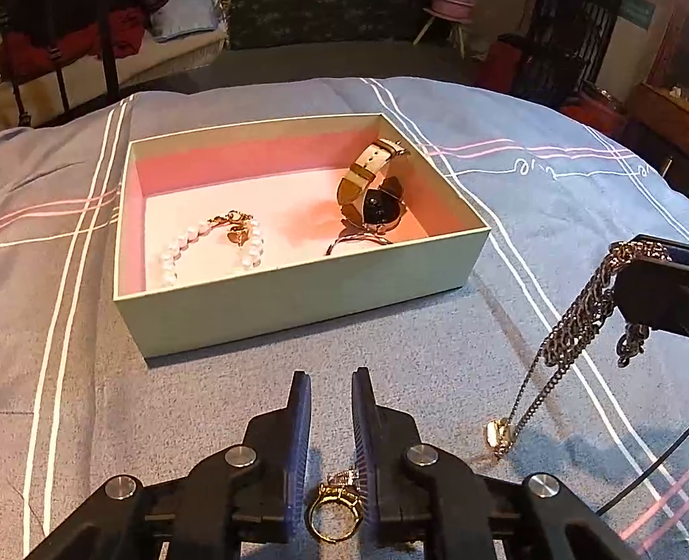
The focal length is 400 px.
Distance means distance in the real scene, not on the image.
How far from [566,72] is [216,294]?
8.309 ft

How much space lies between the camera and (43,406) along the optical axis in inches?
6.43

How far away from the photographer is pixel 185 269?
232 millimetres

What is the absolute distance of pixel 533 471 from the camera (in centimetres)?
16.4

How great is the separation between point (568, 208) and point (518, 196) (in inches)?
2.29

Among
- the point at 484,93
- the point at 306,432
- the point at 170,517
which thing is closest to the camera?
the point at 170,517

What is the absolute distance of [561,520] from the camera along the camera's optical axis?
0.185 feet

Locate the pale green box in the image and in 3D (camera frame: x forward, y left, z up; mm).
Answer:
[302, 303], at (199, 21, -12)

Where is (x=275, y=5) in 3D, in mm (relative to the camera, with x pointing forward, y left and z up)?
(1965, 405, 1673)

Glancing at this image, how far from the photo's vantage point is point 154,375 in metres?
0.181

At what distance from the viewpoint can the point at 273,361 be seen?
196 millimetres

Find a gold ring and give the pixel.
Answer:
(333, 509)

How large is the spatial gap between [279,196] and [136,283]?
0.430 feet

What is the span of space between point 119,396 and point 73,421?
0.111 feet

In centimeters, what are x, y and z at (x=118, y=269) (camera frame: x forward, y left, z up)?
(16.4, 10.5, 0.5)

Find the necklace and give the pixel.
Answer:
(571, 321)

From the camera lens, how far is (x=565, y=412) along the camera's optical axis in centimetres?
18.9

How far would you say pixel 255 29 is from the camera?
202.2 centimetres

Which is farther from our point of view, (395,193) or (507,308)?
(395,193)

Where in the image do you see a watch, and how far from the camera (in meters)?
(376, 207), 0.279 meters

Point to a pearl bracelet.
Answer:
(211, 245)

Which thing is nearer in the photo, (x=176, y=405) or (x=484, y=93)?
(x=176, y=405)
